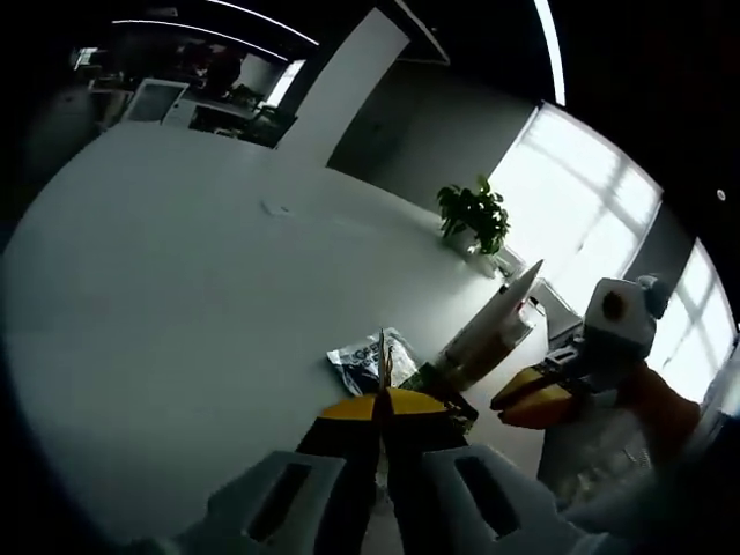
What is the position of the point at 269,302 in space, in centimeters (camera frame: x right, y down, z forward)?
(-10.6, 2.5, 23.1)

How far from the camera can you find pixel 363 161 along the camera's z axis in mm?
3198

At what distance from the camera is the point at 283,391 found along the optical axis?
0.539 feet

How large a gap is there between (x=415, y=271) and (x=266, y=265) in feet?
1.119

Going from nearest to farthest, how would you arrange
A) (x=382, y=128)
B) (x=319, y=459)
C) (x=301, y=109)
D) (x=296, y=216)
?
(x=319, y=459), (x=296, y=216), (x=301, y=109), (x=382, y=128)

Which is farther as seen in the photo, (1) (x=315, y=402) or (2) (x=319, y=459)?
(1) (x=315, y=402)

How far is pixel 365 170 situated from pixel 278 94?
2.938m

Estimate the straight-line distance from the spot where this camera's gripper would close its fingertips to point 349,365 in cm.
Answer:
10.4

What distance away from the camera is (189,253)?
208 millimetres

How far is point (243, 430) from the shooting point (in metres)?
0.121

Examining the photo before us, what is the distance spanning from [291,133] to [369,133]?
1258 mm

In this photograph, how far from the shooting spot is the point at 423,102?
263.5 centimetres

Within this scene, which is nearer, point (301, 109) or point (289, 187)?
point (289, 187)

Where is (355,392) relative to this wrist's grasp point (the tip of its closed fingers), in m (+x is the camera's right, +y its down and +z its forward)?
(-0.015, 0.050, 0.073)

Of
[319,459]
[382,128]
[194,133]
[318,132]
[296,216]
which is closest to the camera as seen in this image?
[319,459]

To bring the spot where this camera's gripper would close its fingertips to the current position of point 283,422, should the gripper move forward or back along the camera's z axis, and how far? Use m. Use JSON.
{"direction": "forward", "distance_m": 0.019}

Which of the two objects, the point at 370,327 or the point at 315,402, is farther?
the point at 370,327

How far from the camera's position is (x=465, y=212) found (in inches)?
38.69

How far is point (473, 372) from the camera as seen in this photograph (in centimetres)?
26.5

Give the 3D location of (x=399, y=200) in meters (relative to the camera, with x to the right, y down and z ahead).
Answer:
(0.140, -0.440, 1.351)

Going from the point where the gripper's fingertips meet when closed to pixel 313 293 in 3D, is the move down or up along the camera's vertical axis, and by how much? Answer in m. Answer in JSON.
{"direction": "up", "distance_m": 0.032}

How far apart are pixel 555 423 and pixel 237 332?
25.5cm

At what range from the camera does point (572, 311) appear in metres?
1.798

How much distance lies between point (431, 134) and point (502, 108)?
0.984m

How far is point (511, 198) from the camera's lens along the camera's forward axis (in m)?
2.185

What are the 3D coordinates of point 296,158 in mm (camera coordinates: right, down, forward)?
(-312, -471, 858)

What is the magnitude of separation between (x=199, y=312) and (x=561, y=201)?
2756 millimetres
